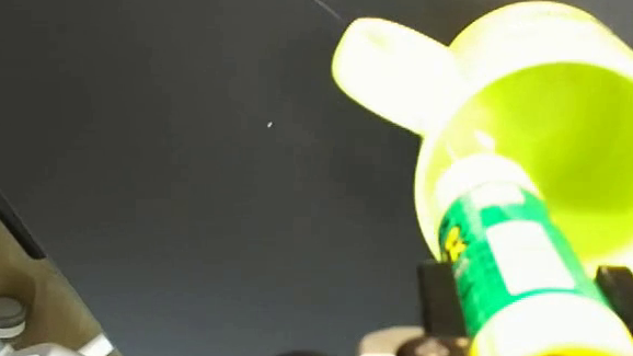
The additional distance from the camera to the surface at (325,275), beyond the surface at (626,12), is 60 millimetres.
Relative to the camera, the surface at (190,321) sits at a depth of 381 millimetres.
The surface at (42,299) lies at roughly 1123 millimetres from the camera.
The 3D distance between the surface at (626,12) and the surface at (42,299) comes to 983 millimetres.
